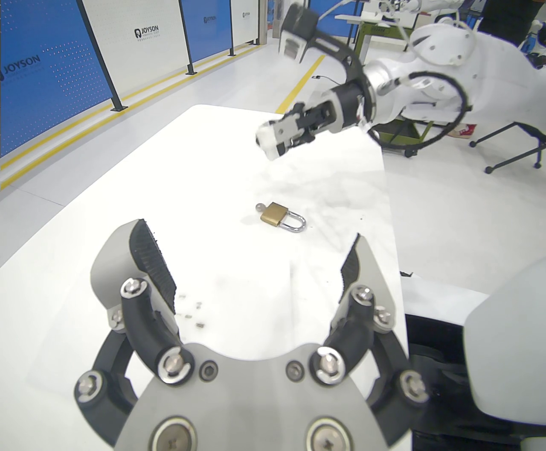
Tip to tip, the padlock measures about 10cm.
